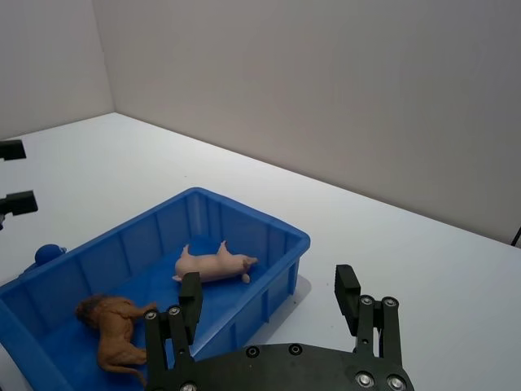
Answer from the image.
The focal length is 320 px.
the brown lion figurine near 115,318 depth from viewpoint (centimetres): 29
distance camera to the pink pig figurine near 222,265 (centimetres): 36
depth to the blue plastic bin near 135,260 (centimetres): 37
